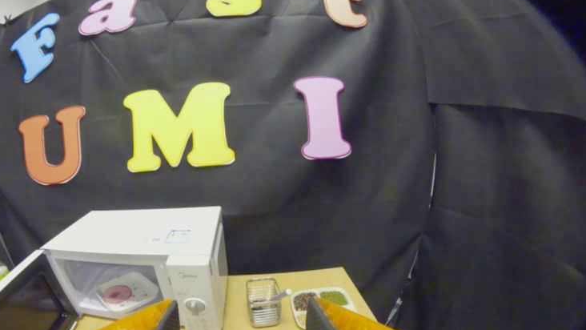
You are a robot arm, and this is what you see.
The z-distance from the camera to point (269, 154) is 79.5 cm.
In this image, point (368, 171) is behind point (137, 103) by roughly 16.8 cm.
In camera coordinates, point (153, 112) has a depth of 71.6 cm.
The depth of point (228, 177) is 78.1 cm.
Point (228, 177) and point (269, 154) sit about 15.1 cm from each other.
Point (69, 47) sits 55.1 cm from the camera.
